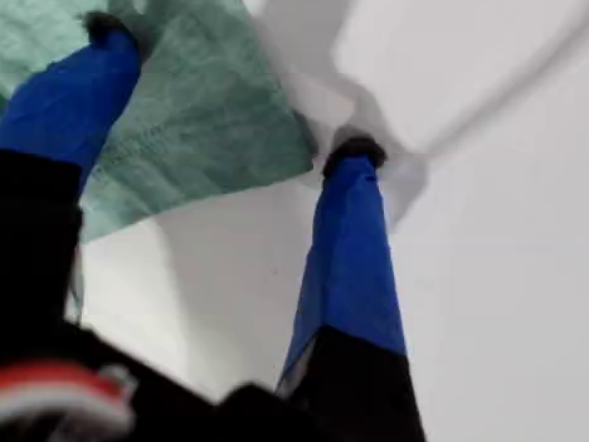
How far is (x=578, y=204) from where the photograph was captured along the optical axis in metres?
0.156

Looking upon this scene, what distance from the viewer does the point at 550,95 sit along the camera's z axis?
5.61 inches

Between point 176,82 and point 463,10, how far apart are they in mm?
77

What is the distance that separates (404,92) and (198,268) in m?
0.098

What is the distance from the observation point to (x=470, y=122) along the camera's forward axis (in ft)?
0.500

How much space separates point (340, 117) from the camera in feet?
0.534

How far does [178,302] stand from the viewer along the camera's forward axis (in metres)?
0.225

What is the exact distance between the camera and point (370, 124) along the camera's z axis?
161 mm

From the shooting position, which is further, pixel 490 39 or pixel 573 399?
pixel 573 399

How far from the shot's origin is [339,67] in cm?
15.4

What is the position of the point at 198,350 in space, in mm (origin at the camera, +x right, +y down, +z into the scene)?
(-36, 48, 237)

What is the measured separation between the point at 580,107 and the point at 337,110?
2.34 inches

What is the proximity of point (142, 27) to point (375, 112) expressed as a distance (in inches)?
2.56

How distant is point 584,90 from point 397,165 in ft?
0.164

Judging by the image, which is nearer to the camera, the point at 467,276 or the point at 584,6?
the point at 584,6

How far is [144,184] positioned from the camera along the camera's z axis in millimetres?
192

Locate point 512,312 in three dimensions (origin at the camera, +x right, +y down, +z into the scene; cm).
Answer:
(6.5, 2.7, 18.2)

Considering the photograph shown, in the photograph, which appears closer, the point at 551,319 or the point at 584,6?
the point at 584,6

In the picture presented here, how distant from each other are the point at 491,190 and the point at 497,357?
61mm

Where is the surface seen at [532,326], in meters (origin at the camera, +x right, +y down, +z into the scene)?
(0.071, 0.032, 0.183)

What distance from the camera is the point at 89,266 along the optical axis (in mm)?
228
